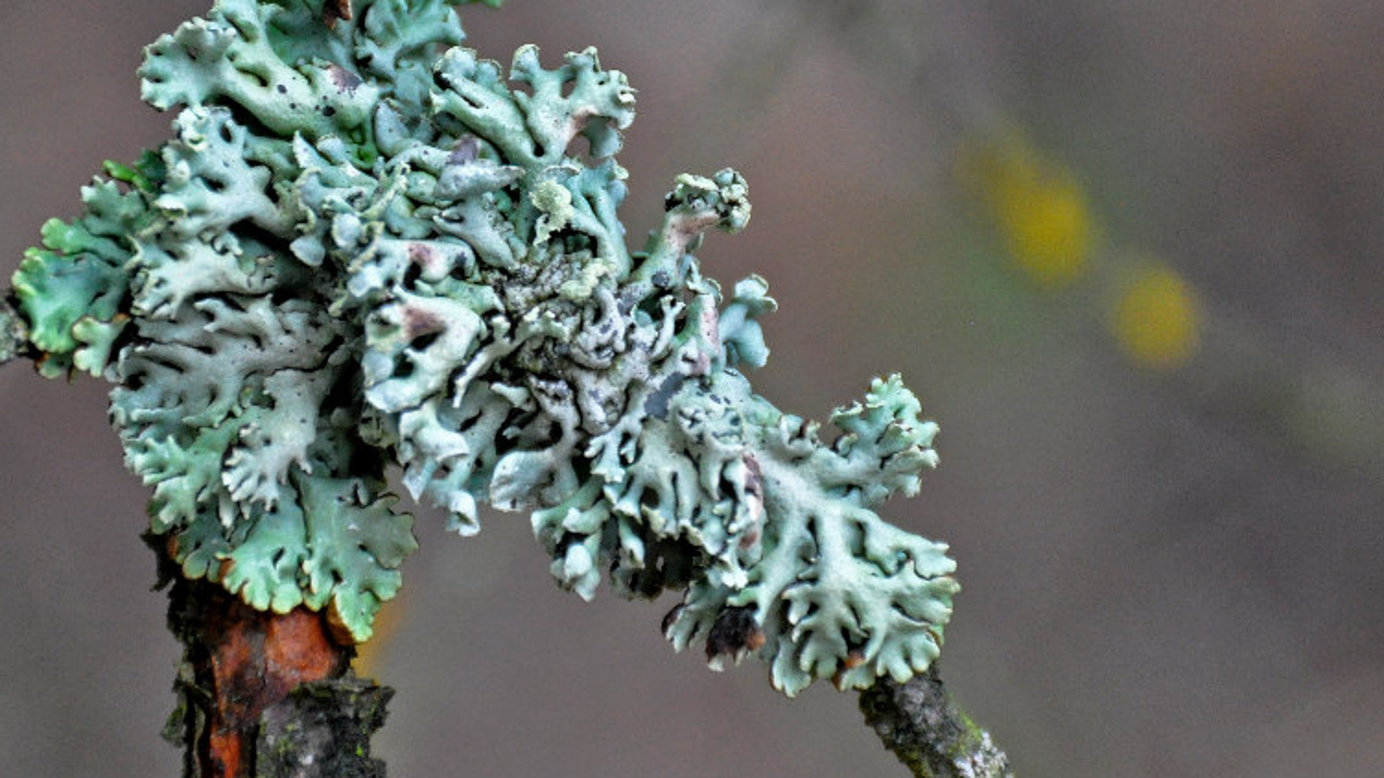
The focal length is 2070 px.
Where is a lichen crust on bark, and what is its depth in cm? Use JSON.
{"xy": [459, 323], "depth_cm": 12.5}
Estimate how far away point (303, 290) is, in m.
0.131
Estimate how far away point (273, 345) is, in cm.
12.9
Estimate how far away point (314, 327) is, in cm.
13.0
